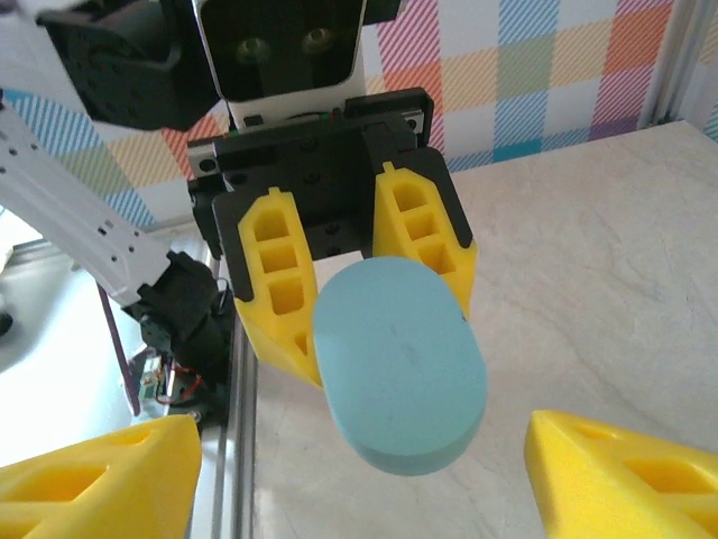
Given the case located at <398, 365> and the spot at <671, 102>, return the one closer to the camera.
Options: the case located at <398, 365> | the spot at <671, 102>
the case located at <398, 365>

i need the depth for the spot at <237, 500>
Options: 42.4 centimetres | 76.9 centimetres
42.4 centimetres

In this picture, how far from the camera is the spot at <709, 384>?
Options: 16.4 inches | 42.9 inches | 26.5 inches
16.4 inches

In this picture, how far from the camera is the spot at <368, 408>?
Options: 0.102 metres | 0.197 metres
0.102 metres

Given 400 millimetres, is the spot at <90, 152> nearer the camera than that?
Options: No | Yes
No

